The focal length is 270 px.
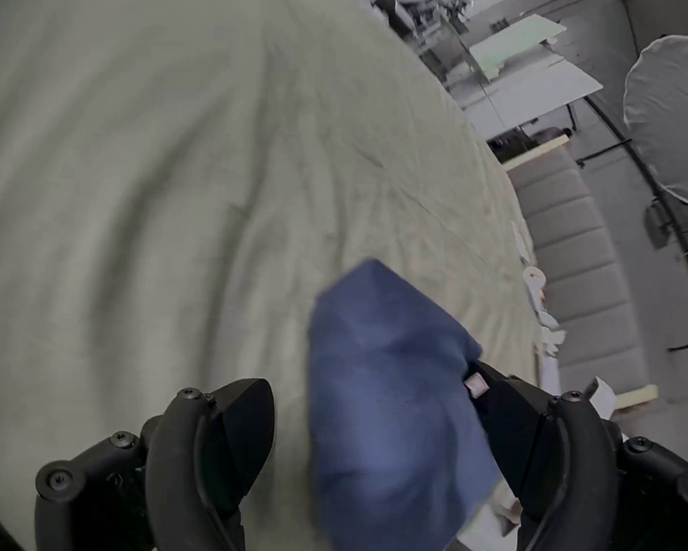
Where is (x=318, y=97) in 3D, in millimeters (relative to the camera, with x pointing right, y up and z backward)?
(-29, 167, -223)

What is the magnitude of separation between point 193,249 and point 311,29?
0.34 m

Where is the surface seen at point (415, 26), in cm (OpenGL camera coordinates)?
(82.5, 333.1, -255.2)

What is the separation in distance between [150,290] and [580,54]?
842.6 centimetres

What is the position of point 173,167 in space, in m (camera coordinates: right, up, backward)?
(-0.089, 0.053, -0.118)

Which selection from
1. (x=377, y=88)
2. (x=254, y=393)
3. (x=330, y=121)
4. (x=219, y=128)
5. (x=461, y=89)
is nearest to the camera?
(x=254, y=393)

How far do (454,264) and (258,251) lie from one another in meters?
0.26

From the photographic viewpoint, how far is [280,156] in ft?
0.56

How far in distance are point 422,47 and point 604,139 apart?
254.72 inches

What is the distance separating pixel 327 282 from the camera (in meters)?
0.17

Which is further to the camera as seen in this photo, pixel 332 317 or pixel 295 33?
pixel 295 33

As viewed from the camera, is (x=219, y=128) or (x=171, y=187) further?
(x=219, y=128)

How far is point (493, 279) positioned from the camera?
1.429 feet

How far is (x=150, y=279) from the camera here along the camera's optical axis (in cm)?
10.0

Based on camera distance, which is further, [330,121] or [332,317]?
[330,121]

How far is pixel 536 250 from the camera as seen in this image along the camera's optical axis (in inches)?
36.17

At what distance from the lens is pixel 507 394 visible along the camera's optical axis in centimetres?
8.6

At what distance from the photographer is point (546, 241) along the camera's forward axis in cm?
89.1

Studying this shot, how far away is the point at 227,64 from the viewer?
0.510 ft

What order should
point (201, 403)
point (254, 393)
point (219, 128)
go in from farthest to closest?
point (219, 128) > point (254, 393) > point (201, 403)

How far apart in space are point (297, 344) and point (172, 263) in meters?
0.07

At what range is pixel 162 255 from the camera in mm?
107

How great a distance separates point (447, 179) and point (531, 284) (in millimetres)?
498
